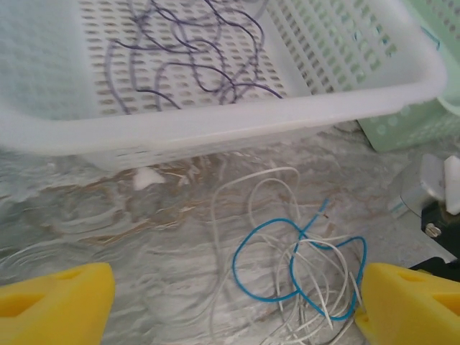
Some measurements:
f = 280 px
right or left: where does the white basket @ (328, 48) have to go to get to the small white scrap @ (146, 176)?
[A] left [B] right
A
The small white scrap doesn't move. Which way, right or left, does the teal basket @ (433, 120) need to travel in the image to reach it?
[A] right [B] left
B
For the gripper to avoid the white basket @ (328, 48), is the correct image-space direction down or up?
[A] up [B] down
B
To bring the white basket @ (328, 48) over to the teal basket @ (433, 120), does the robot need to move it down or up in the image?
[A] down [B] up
A
